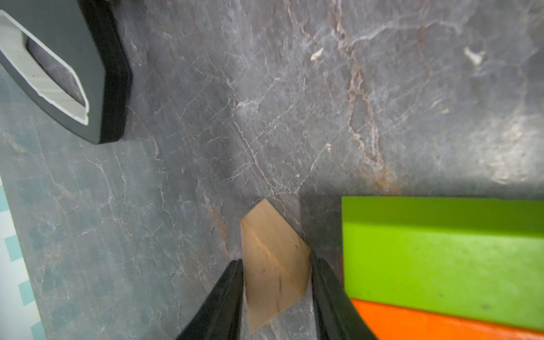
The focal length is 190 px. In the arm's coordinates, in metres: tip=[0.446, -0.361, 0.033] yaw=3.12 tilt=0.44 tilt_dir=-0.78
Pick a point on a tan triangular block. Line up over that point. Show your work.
Tan triangular block: pixel (276, 252)
Going straight down, the gripper lands at: (274, 272)
Gap right in the image ≈ 0.002 m
Gap up in the image ≈ 0.012 m
Image right, in the arm's axes = (cos(yaw), sin(yaw)) = (cos(3.12), sin(3.12)) = (-1.000, 0.022)
Image up, in the arm's axes = (-sin(yaw), cos(yaw)) = (-0.022, -1.000)
Move = gap right × image right + gap up × image up = 0.002 × (-1.000, 0.022) + 0.012 × (-0.022, -1.000) = (-0.002, -0.012) m
Goal = tip + move = (0.446, -0.361) + (-0.002, -0.012) = (0.444, -0.373) m
Distance to move = √((-0.002)² + (-0.012)²) = 0.012 m
Lined up before moving (within 0.02 m)? 0.012 < 0.02, so yes
